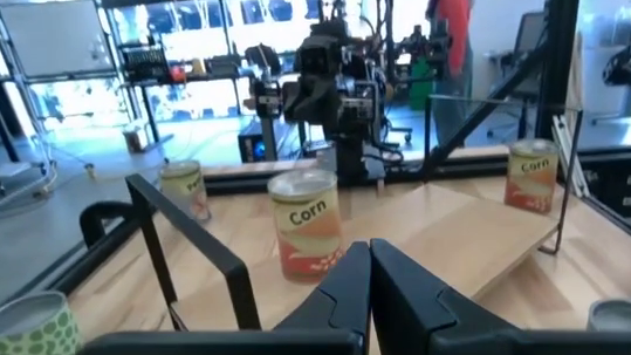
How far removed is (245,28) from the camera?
371.2 centimetres

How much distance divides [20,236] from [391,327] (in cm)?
319.5

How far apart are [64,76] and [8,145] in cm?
81.5

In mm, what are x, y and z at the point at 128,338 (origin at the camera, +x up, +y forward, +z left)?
(-15, 36, 18)

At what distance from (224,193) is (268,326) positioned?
17.72 inches

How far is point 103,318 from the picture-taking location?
0.431m

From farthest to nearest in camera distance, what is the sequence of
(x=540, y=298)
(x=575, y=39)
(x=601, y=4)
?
(x=601, y=4) > (x=575, y=39) > (x=540, y=298)

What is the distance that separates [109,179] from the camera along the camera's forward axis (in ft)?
11.341

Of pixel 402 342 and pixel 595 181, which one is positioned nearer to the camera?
pixel 402 342

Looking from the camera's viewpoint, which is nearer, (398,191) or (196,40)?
(398,191)

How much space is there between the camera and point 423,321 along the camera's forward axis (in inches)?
2.39

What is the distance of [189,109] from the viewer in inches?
161.91

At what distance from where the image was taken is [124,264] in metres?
0.538

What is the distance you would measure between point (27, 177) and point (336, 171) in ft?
12.283

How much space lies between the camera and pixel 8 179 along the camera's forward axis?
10.707 feet

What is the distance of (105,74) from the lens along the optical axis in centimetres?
368.1

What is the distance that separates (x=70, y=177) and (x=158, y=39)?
153.4 cm

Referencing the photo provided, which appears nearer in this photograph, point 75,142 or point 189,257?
point 189,257

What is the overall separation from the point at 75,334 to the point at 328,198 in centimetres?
28.6

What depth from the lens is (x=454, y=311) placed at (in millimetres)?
63

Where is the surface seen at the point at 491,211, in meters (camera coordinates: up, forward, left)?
(-0.043, 0.475, -0.226)

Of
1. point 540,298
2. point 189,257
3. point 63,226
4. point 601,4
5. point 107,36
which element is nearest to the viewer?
point 540,298

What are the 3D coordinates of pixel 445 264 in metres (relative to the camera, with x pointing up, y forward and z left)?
(-0.089, 0.381, -0.134)
